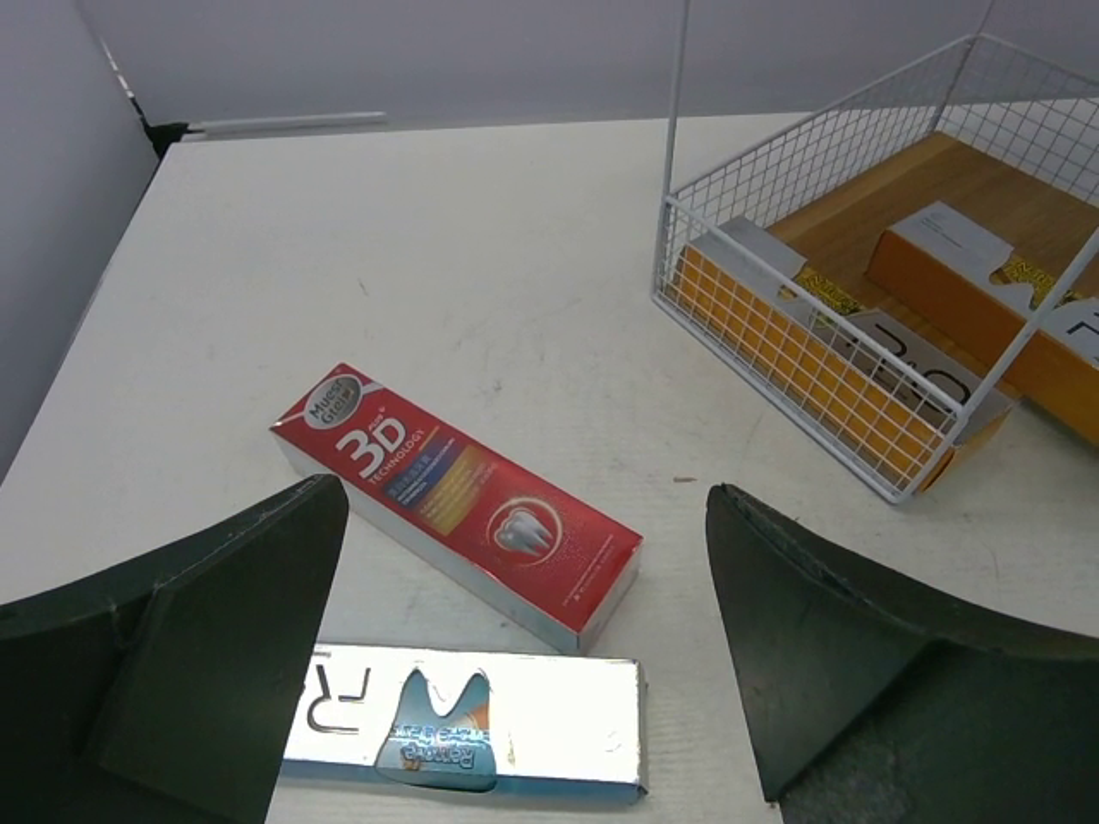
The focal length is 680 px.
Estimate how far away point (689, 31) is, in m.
0.564
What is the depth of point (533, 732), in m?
0.261
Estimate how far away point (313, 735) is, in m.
0.263
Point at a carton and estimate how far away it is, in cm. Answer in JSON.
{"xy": [528, 548], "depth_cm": 30.5}
